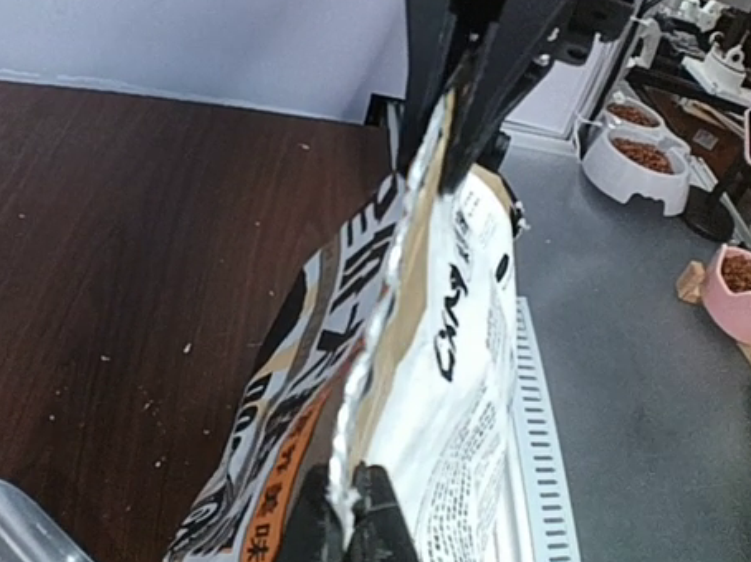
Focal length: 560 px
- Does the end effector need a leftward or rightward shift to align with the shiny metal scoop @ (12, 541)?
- Left.
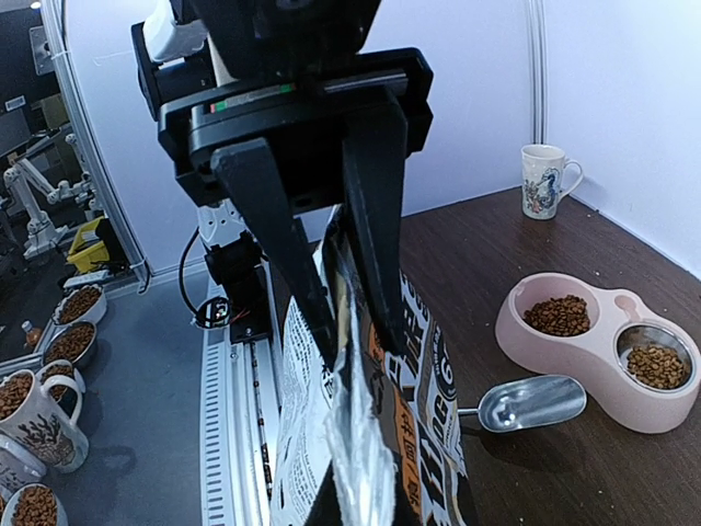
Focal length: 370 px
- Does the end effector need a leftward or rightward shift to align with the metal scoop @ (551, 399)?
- Right.
